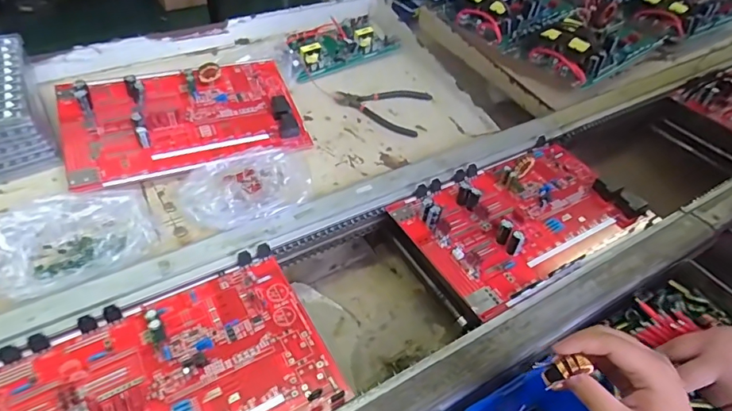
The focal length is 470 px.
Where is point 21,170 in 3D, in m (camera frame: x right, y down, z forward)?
(-0.453, -0.045, 0.614)

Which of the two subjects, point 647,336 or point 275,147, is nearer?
point 647,336

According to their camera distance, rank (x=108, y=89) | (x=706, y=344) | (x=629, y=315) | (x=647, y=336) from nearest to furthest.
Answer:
(x=706, y=344), (x=647, y=336), (x=629, y=315), (x=108, y=89)

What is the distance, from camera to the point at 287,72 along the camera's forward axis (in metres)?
0.77

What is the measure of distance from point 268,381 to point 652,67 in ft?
3.28

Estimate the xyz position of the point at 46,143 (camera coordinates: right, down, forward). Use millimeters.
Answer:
(-417, -81, 611)

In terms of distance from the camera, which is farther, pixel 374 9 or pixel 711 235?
pixel 374 9

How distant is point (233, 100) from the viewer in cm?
72.5

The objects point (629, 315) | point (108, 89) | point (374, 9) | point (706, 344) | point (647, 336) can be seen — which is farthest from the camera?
point (374, 9)

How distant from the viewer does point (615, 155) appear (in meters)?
1.11

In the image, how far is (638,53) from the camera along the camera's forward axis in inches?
34.83

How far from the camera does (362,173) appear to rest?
2.256ft

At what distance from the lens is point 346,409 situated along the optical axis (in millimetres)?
427

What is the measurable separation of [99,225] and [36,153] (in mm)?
144

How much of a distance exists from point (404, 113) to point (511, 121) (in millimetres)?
353

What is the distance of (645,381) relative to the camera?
314 millimetres

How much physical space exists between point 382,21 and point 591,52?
1.326ft

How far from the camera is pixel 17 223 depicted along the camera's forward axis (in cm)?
51.8

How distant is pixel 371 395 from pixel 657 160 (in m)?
0.90

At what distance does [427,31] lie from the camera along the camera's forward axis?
1.07m

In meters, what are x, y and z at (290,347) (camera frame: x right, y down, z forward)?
(-0.077, 0.145, 0.478)

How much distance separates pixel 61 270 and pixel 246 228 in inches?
8.12

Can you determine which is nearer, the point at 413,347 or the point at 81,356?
the point at 81,356
